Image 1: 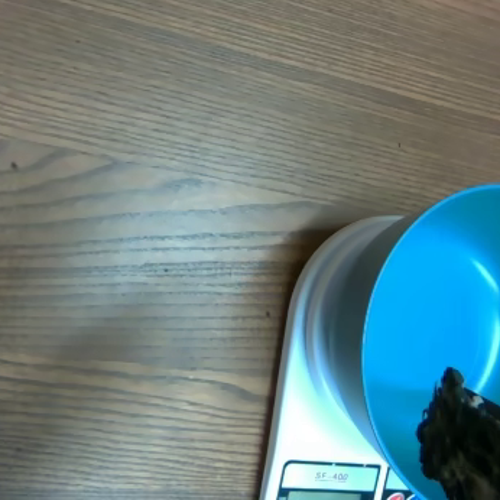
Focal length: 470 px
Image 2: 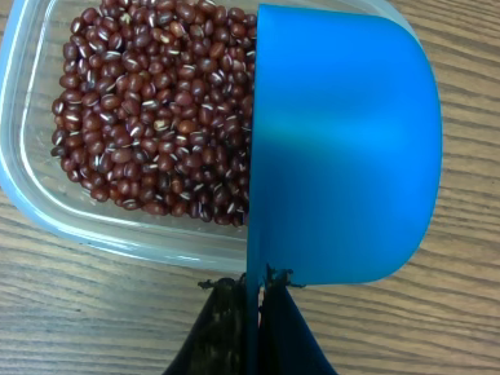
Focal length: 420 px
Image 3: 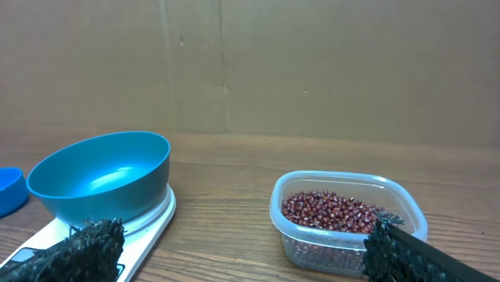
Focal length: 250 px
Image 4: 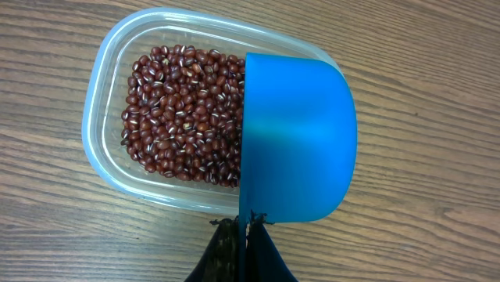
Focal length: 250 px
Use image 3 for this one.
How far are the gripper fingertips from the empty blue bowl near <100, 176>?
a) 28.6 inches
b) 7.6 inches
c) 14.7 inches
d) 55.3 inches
c
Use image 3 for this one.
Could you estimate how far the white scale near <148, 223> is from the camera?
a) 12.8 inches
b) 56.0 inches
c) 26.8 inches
a
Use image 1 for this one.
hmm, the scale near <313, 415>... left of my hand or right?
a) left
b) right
b
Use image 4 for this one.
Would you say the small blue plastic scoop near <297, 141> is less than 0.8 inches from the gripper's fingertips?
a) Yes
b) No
b
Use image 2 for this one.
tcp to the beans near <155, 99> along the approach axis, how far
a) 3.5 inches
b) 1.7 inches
a
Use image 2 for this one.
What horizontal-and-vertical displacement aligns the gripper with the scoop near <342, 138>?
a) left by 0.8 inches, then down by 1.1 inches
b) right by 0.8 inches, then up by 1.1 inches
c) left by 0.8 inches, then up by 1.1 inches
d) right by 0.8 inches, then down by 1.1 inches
b
